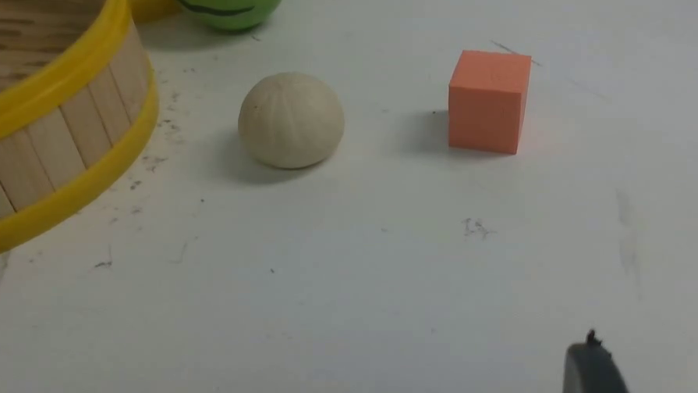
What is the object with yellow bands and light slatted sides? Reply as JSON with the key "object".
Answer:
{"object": "basket"}
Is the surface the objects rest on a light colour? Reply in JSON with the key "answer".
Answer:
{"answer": "yes"}
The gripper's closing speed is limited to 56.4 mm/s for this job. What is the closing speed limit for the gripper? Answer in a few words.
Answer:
56.4 mm/s
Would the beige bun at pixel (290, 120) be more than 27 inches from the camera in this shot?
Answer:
No
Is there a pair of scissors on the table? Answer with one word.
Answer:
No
